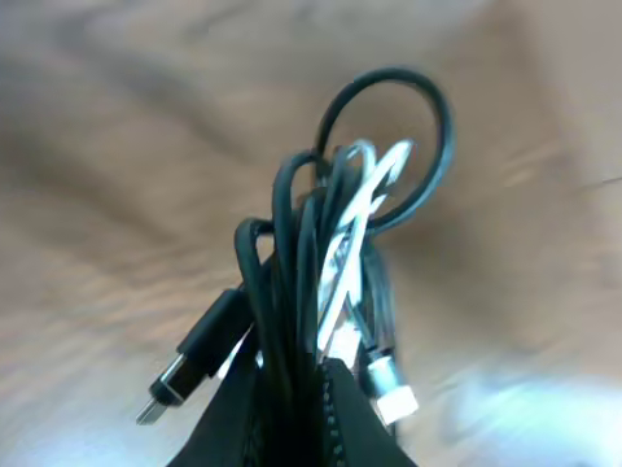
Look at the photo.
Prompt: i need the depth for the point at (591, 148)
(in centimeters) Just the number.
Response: 78

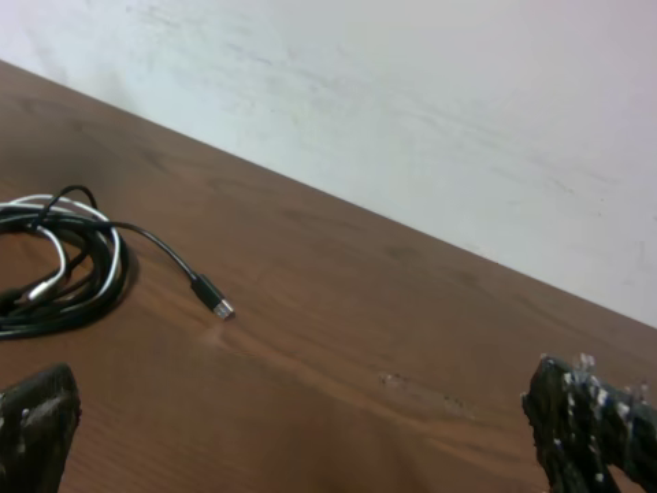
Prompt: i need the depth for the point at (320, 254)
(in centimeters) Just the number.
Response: 49

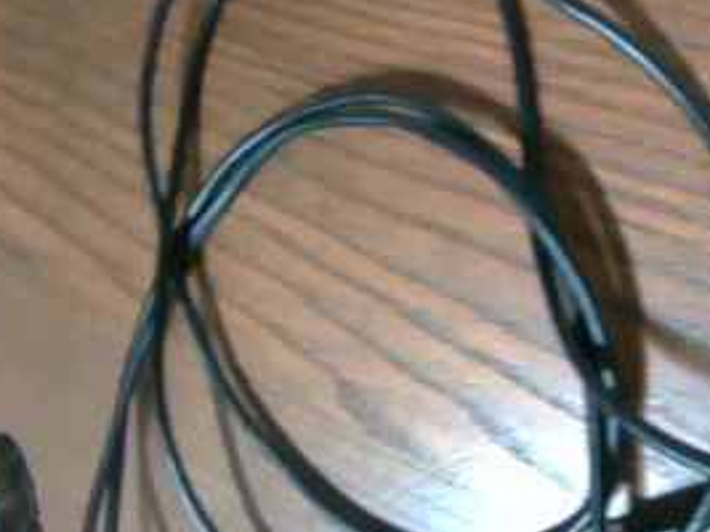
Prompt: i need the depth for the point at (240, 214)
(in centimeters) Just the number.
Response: 28

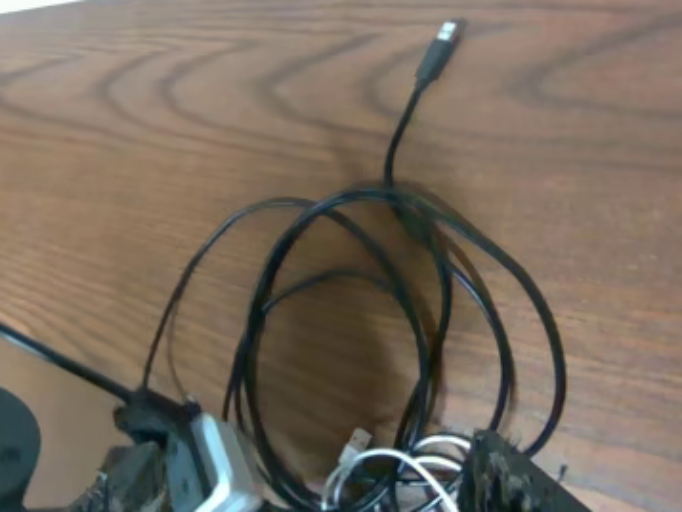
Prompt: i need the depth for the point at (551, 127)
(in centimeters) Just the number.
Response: 38

